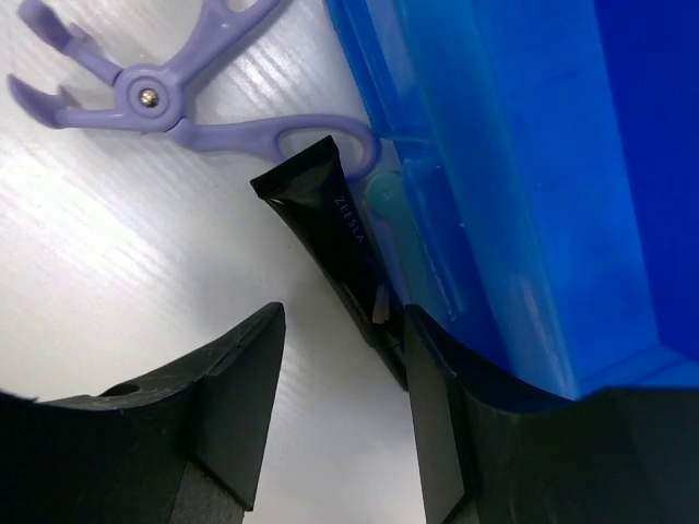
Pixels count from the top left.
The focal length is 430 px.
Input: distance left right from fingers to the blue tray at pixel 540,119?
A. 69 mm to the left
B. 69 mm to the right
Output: B
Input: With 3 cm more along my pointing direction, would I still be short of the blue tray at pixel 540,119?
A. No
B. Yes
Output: B
